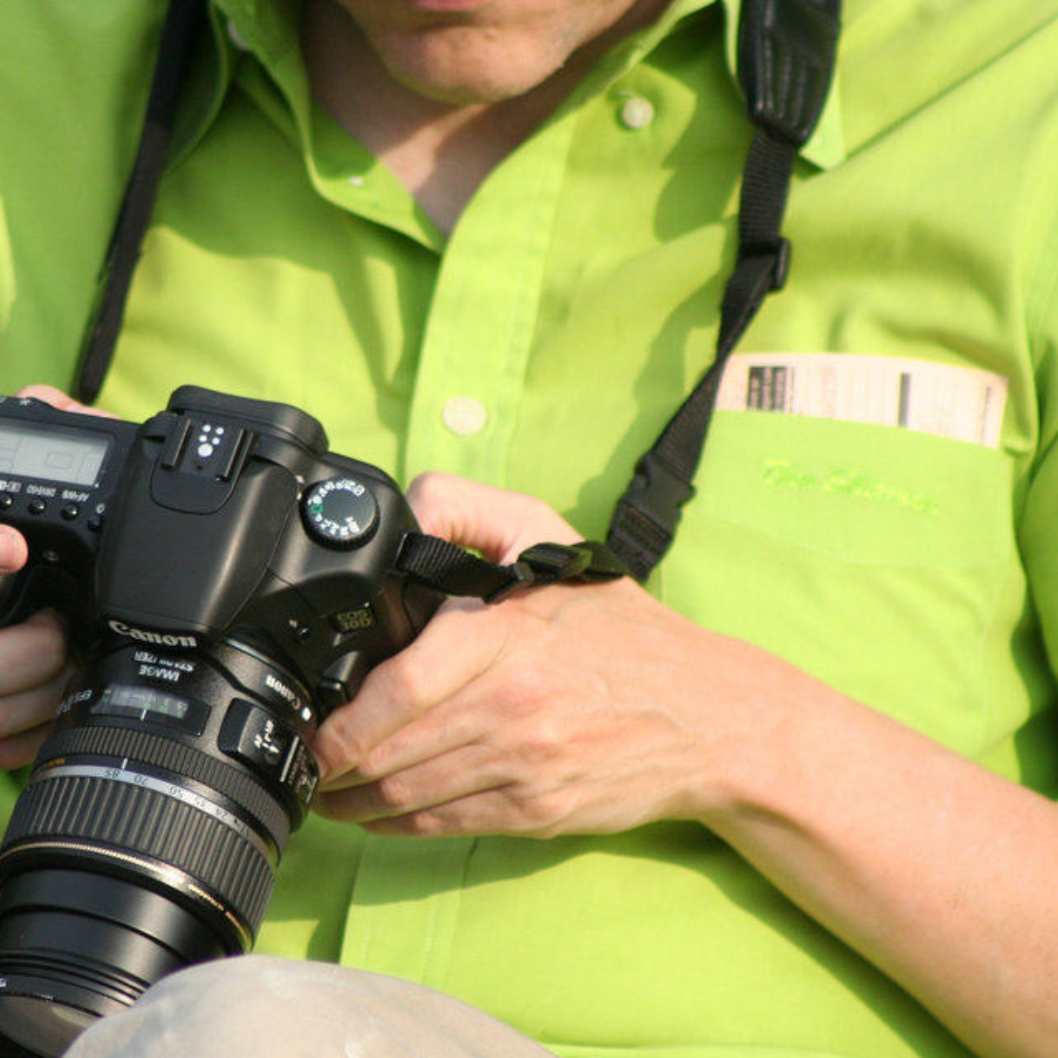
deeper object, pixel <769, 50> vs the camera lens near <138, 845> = Pixel <769, 50>
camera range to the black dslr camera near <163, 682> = 763 mm
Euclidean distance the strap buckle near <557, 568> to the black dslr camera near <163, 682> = 122 mm
